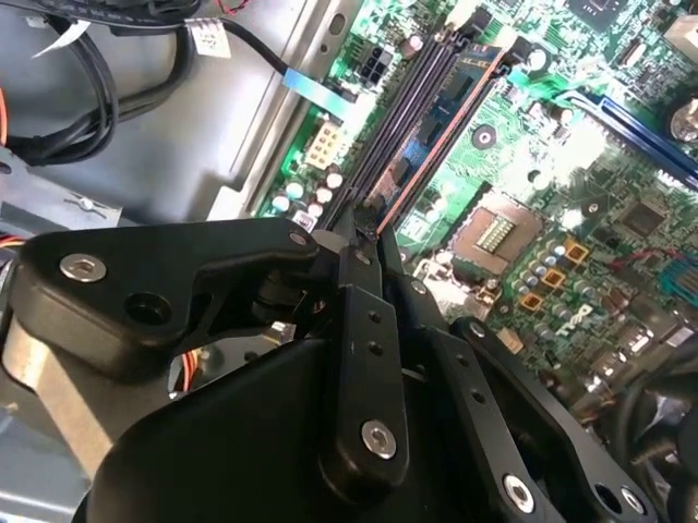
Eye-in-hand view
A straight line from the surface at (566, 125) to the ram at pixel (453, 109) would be 91 mm long.
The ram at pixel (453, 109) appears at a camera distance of 149 mm.
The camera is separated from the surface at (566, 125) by 207 mm.
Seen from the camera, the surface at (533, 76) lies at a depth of 196 mm.
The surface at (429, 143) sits 154 mm from the camera.
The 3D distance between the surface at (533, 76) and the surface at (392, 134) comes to 70 mm.
